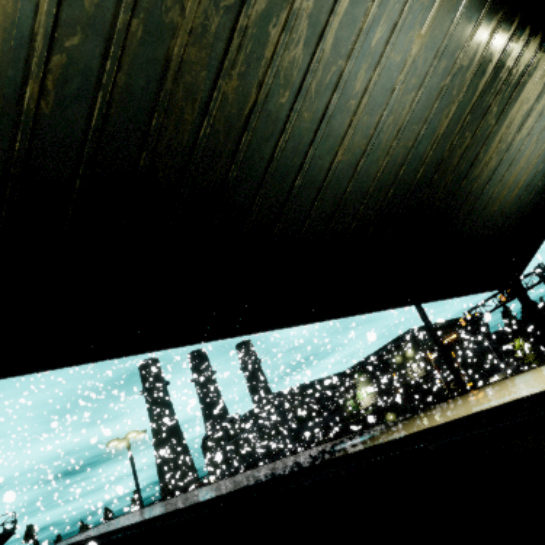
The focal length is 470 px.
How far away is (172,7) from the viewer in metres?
3.56

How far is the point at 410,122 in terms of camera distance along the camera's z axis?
19.7 feet

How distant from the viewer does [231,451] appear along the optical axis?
3268 inches

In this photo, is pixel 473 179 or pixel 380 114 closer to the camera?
pixel 380 114

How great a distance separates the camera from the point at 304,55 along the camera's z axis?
4.46 metres

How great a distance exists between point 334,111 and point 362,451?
3.53m

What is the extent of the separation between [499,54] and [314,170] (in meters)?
3.44

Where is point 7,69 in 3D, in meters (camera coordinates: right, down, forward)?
(-1.81, -1.43, 3.31)

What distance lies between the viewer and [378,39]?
4818 millimetres

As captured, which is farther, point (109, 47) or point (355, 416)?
point (355, 416)

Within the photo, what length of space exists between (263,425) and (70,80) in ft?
253

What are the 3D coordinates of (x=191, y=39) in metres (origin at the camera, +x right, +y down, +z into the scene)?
(-0.67, -1.97, 3.80)

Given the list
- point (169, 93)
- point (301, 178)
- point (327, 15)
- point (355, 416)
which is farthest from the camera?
point (355, 416)

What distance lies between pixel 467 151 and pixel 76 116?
5.99 m

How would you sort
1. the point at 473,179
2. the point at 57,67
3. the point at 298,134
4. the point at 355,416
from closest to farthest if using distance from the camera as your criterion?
1. the point at 57,67
2. the point at 298,134
3. the point at 473,179
4. the point at 355,416

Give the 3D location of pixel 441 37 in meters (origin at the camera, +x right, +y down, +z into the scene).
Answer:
(2.11, -2.96, 5.30)

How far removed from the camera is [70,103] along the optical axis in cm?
366

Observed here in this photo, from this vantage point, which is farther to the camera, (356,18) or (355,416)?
(355,416)

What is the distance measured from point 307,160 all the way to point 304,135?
1.14ft

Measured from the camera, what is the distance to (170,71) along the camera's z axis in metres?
3.89

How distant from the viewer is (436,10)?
500 cm

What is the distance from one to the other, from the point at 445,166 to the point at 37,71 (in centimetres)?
587

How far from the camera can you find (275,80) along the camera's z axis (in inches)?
176
